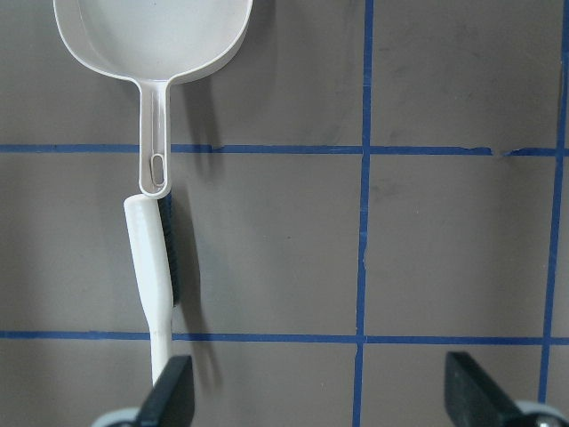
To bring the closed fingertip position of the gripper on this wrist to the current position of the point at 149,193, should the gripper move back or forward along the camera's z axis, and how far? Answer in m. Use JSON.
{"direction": "forward", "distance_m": 0.263}

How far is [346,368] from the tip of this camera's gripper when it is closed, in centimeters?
39.8

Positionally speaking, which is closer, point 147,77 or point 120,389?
point 147,77

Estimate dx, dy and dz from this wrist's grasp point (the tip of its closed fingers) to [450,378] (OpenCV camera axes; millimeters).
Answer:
(44, -2, -19)

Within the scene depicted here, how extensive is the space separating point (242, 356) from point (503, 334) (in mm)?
334

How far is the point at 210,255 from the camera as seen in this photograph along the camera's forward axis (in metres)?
0.515

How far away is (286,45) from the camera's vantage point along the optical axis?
0.491 metres

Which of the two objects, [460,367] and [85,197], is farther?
[85,197]

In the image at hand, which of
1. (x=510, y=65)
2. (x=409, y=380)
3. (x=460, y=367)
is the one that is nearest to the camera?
(x=460, y=367)

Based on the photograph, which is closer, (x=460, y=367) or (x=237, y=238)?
(x=460, y=367)

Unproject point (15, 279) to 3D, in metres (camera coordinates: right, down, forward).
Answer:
(-0.350, 0.088, 0.522)

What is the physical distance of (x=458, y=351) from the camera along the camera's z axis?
523 mm

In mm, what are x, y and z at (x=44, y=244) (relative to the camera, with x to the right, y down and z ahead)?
(-310, 42, 517)

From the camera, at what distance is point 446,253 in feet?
1.678

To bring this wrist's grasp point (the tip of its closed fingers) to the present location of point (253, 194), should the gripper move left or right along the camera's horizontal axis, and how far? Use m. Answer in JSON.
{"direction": "left", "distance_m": 0.055}

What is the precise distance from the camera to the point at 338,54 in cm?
49.1

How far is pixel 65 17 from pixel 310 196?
0.342m

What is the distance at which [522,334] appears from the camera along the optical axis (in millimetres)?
520

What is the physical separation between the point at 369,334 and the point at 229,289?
18.6 cm

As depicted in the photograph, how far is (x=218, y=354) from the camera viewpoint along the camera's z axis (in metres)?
0.527

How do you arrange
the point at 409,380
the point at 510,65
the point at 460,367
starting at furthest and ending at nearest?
1. the point at 409,380
2. the point at 510,65
3. the point at 460,367

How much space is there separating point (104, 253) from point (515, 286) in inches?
20.37

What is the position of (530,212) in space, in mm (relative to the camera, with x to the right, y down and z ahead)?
(297, 2, 506)

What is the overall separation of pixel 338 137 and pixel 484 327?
30.3cm

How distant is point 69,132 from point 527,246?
1.913ft

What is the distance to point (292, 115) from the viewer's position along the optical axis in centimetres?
49.9

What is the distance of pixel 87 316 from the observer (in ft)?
1.721
